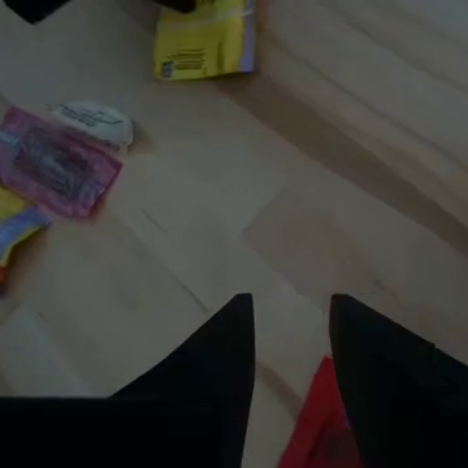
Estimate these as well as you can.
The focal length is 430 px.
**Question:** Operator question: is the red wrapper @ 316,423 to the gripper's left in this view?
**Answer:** no

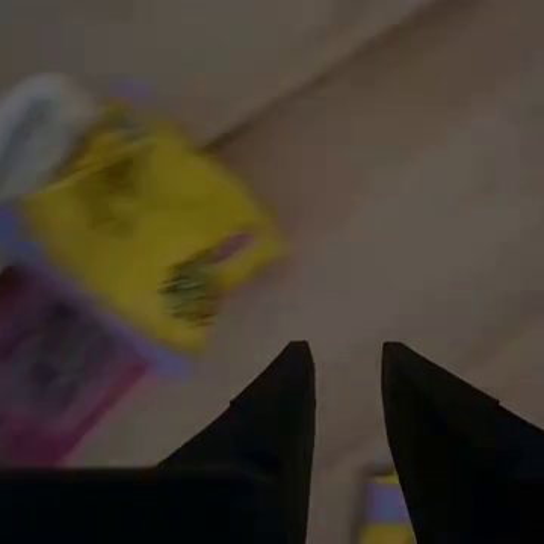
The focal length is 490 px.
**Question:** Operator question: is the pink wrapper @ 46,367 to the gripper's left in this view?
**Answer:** yes

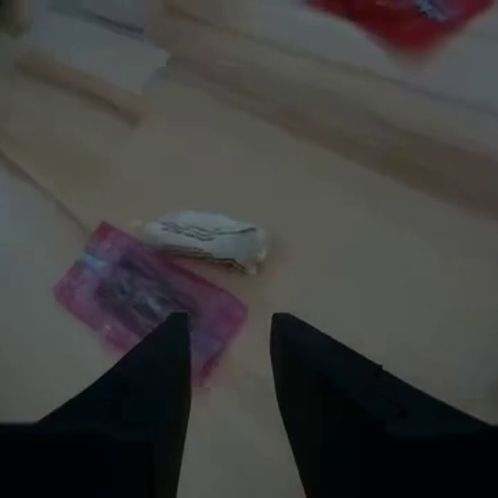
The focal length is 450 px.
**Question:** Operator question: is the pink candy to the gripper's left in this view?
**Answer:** yes

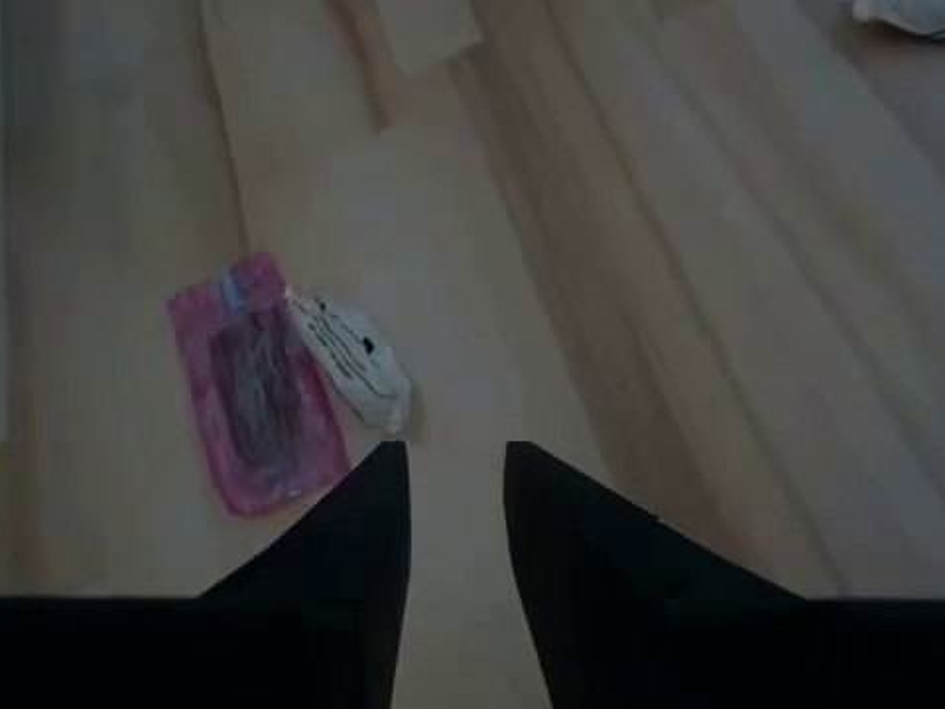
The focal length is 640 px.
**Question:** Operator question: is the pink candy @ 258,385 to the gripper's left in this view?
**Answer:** yes

